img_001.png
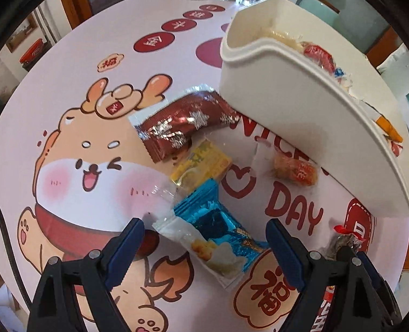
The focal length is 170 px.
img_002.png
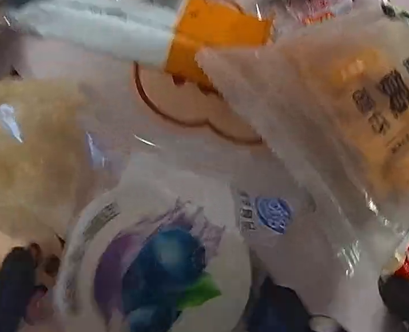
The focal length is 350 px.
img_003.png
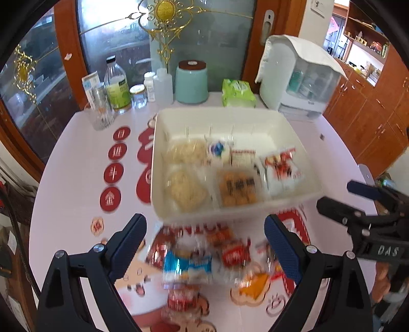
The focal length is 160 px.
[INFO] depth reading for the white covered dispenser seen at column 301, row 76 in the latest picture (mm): 353
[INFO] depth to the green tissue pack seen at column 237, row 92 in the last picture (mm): 429
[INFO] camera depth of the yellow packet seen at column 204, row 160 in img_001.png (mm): 117
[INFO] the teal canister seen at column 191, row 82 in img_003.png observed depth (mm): 414
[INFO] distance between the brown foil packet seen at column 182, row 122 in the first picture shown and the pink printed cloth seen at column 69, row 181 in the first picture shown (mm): 119
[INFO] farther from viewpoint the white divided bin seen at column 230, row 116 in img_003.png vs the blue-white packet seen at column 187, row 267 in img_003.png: white divided bin
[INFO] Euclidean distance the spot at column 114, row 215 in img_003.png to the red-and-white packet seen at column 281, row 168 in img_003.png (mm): 359
